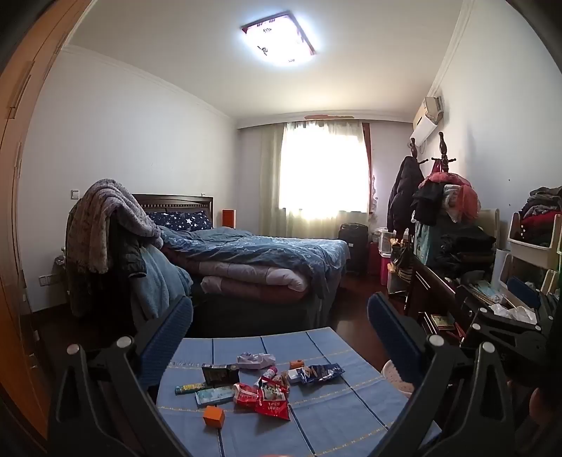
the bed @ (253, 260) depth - 100.9 cm.
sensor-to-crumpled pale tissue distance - 51.8 cm.
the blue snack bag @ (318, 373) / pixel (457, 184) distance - 128.4 cm.
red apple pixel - Can't see any red apple.
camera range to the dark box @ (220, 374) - 43.1 cm.
